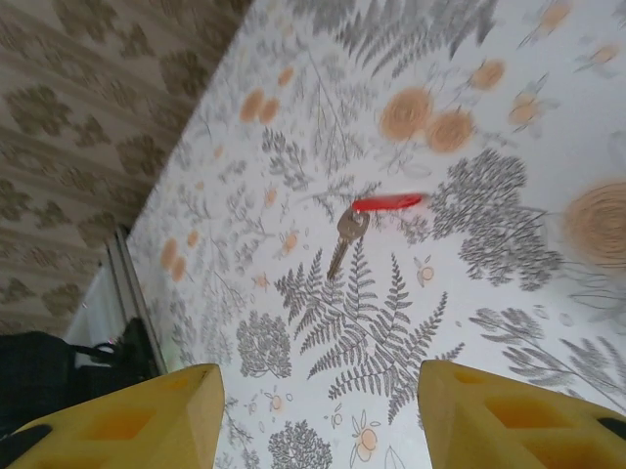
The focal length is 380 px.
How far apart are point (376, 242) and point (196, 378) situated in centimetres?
18.5

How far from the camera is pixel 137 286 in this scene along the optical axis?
0.503 meters

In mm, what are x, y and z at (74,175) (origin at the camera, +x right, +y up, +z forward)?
(-354, 86, 555)

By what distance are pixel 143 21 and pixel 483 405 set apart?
1.980 ft

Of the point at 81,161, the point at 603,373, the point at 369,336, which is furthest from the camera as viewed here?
the point at 81,161

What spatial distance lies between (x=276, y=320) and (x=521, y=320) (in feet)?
0.575

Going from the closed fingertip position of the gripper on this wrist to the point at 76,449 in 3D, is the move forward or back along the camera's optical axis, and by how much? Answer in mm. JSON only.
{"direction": "back", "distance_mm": 36}

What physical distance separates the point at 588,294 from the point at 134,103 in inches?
23.05

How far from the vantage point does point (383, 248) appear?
24.6cm

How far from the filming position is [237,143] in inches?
16.63

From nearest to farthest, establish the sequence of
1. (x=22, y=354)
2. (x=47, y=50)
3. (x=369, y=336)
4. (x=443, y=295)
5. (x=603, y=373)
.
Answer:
1. (x=603, y=373)
2. (x=443, y=295)
3. (x=369, y=336)
4. (x=22, y=354)
5. (x=47, y=50)

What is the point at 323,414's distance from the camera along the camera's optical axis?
0.241 m

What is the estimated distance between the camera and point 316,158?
1.050ft

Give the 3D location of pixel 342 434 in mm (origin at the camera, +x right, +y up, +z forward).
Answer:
(16, -120, 228)

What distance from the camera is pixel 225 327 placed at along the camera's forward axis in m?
0.339

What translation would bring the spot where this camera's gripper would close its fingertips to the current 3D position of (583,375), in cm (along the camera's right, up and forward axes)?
(11.1, -2.4, 6.4)

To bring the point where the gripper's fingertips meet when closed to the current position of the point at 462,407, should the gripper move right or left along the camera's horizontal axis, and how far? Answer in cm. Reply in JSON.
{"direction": "right", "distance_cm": 2.5}

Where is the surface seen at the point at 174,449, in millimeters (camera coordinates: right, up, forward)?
(-24, -36, 63)

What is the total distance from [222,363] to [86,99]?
0.423m

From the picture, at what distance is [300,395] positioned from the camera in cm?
25.8

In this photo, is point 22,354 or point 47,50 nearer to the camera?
point 22,354

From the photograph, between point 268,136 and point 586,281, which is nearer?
point 586,281

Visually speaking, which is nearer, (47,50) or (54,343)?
(54,343)

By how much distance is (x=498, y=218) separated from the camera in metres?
0.201

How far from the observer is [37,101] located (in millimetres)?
492

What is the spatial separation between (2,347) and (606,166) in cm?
43.5

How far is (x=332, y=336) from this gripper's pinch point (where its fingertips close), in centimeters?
16.5
